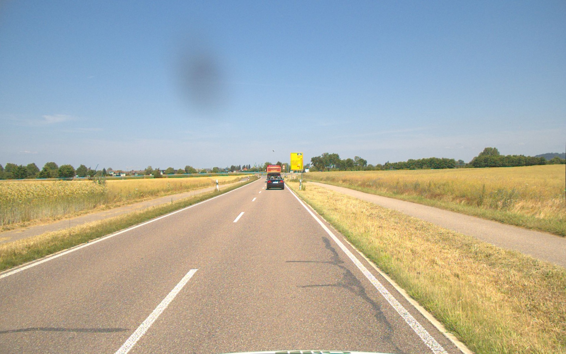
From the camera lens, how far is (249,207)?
21.7 meters

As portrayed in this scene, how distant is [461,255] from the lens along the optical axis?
397 inches

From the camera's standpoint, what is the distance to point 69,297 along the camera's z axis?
19.8 ft

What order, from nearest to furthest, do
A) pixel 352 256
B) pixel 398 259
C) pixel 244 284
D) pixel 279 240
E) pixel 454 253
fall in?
1. pixel 244 284
2. pixel 398 259
3. pixel 352 256
4. pixel 454 253
5. pixel 279 240

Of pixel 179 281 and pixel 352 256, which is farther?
pixel 352 256

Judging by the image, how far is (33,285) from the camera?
6.74 m

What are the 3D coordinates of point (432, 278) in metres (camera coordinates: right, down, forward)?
(2.08, 1.42, 6.81)

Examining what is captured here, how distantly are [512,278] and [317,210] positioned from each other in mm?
12794

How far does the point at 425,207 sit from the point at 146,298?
18.9m

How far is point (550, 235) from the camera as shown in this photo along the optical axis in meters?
13.1

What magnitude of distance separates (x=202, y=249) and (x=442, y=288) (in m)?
5.24

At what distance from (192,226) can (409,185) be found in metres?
26.6

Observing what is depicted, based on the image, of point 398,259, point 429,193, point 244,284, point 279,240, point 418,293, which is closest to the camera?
point 418,293

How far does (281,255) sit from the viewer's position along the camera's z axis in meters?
9.00

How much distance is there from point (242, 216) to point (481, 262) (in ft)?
32.3

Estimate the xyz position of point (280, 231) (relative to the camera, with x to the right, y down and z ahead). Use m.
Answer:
(-0.19, 1.46, 12.68)

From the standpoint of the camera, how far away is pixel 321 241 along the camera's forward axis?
10.9 m

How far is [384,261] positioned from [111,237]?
731 centimetres

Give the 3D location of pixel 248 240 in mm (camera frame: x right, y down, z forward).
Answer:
(-916, 1457, 10991)

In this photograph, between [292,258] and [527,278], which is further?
[292,258]

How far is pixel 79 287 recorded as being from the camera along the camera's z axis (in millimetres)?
6550

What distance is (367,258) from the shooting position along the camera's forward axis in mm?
8841

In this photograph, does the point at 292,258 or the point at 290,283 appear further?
the point at 292,258
